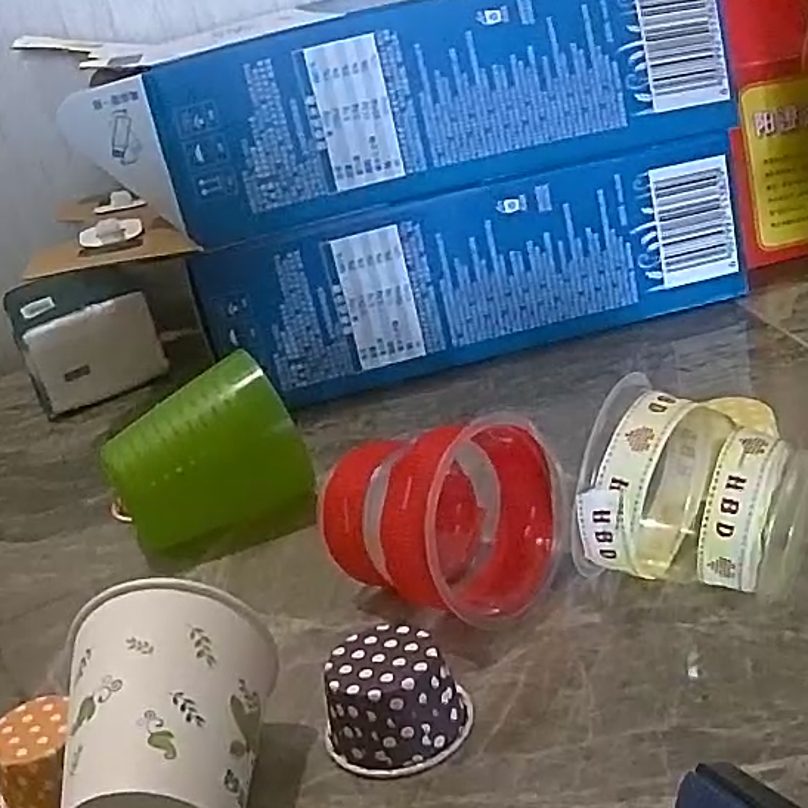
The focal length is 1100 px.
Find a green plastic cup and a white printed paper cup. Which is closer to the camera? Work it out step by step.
Green plastic cup: at (211, 460), depth ≈ 49.7 cm
White printed paper cup: at (172, 666), depth ≈ 32.7 cm
Compare the depths: 32.7 < 49.7
Closer to the camera: white printed paper cup
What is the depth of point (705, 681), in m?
0.347
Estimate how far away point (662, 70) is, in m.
0.548
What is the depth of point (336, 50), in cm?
52.5
